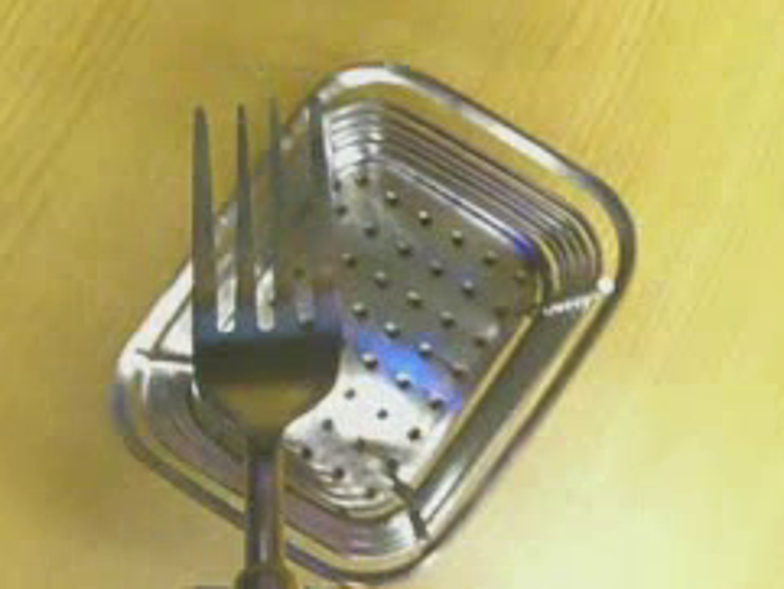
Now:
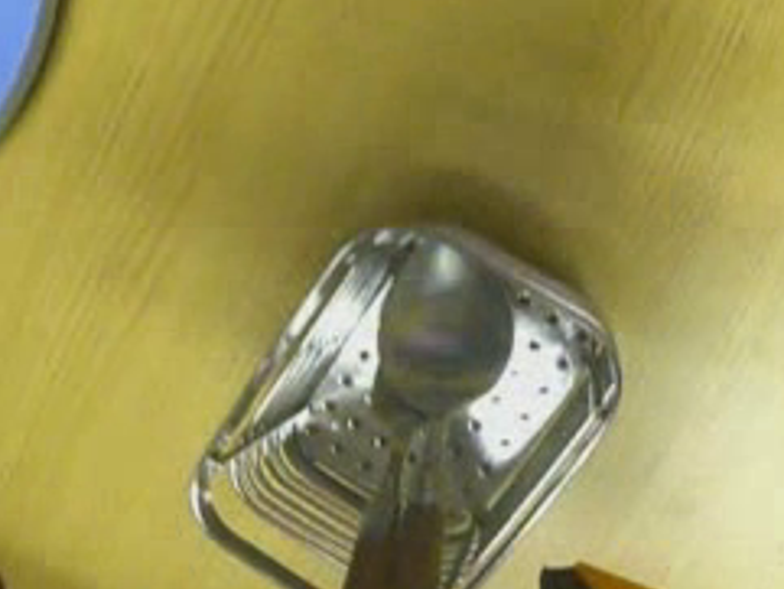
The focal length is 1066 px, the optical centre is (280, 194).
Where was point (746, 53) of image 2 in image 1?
[672, 7]
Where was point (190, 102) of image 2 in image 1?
[85, 28]
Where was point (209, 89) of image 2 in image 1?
[108, 15]
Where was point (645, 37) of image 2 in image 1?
out of view
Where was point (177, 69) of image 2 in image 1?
out of view
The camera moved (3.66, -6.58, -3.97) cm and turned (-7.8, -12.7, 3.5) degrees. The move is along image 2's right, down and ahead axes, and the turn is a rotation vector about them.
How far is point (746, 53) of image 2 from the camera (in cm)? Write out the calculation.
Same point in image 1: (672, 7)
Lens distortion: too large to triangulate
Estimated depth ~ 30.6 cm
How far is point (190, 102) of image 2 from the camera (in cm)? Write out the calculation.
Same point in image 1: (85, 28)
Lens distortion: too large to triangulate
Estimated depth ~ 35.9 cm
